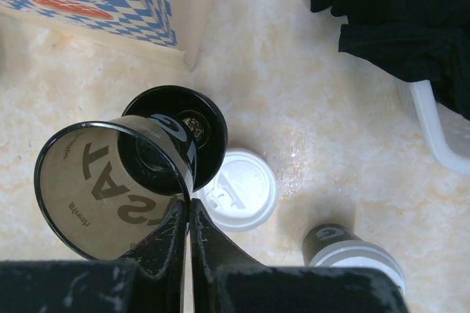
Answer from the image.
Measure the sideways offset of the white lid at <348, 253> from the jaws.
[A] left: 14 cm
[B] right: 14 cm
-> [B] right: 14 cm
Estimate the distance between the camera and the white lid at <348, 253>.
[A] 53 cm
[B] 27 cm
-> [B] 27 cm
